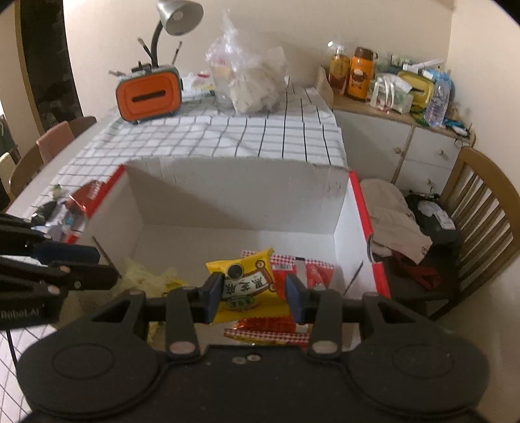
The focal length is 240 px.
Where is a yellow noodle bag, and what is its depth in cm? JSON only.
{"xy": [250, 294], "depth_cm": 13.5}
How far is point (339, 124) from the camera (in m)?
0.674
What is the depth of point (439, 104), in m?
0.573
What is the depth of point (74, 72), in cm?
84.4
